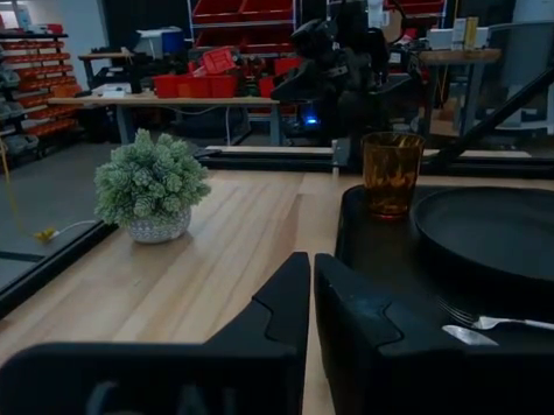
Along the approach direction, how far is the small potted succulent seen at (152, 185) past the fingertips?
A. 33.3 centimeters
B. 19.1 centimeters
A
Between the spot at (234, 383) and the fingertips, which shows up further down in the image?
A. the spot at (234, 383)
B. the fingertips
A
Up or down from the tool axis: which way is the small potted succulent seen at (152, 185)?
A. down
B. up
A
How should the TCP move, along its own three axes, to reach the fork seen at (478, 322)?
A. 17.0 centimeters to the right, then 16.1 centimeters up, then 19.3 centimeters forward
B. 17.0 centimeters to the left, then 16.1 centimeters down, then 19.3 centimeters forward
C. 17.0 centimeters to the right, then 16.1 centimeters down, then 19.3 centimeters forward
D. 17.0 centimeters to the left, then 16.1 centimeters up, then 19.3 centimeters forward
C
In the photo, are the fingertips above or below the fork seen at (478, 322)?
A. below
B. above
B
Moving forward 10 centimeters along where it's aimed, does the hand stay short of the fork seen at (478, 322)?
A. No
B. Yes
B
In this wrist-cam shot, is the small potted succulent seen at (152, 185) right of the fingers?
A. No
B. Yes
A
